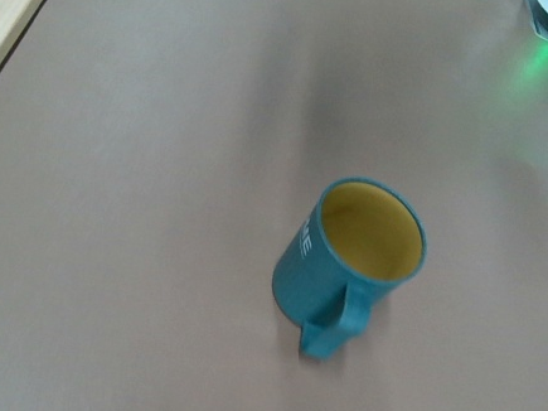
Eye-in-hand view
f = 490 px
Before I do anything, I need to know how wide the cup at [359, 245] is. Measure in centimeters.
7 cm wide.

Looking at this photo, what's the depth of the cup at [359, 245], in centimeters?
About 36 cm.

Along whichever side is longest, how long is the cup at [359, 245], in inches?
Somewhere around 5 in.

